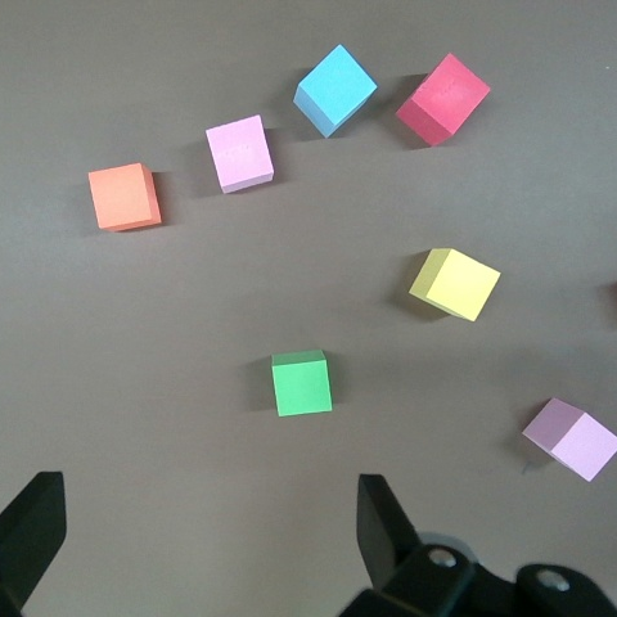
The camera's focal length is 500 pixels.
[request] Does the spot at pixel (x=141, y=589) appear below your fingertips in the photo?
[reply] yes
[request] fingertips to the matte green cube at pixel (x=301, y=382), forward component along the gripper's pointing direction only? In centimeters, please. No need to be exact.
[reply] 40 cm
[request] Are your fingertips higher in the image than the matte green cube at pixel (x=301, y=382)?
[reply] no
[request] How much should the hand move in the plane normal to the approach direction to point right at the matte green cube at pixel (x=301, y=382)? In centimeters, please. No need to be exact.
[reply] right 8 cm, down 5 cm
